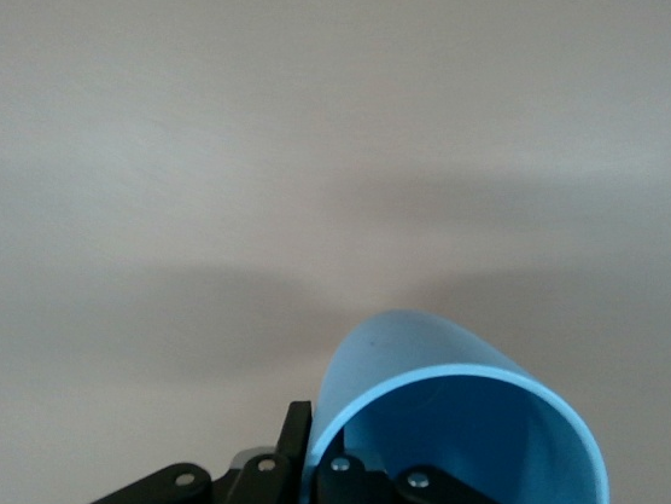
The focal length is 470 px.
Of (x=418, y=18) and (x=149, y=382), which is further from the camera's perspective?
(x=149, y=382)

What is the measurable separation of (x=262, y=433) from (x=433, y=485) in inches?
8.61

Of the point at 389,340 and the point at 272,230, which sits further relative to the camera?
the point at 272,230

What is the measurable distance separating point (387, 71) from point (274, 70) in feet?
0.215

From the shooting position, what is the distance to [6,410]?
297 millimetres

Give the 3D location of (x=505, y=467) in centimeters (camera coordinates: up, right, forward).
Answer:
(-7.8, 6.1, 16.4)

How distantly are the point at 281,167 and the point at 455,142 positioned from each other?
0.105 m

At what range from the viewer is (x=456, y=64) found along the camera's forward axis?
0.274 metres

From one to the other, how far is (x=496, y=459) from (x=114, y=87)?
0.274m

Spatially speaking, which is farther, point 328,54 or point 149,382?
point 149,382

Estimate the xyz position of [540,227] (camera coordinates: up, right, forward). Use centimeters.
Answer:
(1.5, 12.7, 28.8)

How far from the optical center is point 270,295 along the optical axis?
290 millimetres

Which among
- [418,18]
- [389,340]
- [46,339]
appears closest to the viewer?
[389,340]

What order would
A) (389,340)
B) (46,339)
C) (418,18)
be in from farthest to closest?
(46,339) → (418,18) → (389,340)

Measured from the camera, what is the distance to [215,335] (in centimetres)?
29.3

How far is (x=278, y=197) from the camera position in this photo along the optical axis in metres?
0.283

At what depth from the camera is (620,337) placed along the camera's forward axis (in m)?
0.298

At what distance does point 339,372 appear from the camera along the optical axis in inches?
6.37

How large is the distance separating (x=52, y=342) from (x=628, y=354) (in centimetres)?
37.0

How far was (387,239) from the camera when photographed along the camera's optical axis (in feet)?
0.942

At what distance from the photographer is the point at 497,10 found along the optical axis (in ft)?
0.888

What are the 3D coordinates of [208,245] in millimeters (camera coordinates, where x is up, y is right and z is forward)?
(4, -77, 286)

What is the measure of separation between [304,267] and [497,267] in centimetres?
12.0
